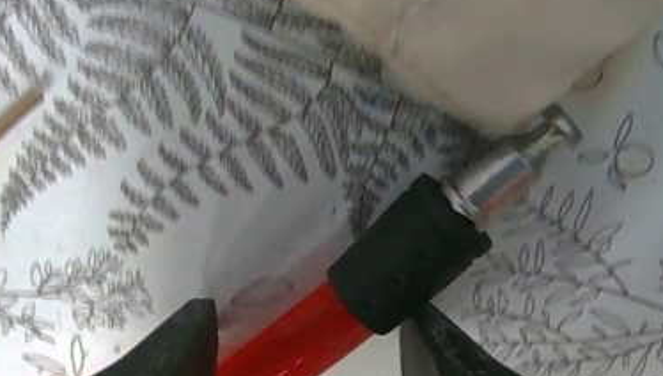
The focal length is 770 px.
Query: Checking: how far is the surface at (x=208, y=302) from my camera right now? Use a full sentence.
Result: The distance from the camera to the surface at (x=208, y=302) is 140 mm.
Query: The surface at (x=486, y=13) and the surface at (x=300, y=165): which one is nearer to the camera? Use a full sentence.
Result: Of the two, the surface at (x=486, y=13) and the surface at (x=300, y=165), the one nearest the camera is the surface at (x=486, y=13).
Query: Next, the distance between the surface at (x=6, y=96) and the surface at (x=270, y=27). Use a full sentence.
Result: Measured point to point, the surface at (x=6, y=96) and the surface at (x=270, y=27) are 48 mm apart.
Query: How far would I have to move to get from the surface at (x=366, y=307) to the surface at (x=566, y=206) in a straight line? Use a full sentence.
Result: The actual distance between the surface at (x=366, y=307) and the surface at (x=566, y=206) is close to 42 mm.
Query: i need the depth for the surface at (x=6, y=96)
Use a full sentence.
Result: The surface at (x=6, y=96) lies at roughly 133 mm from the camera.
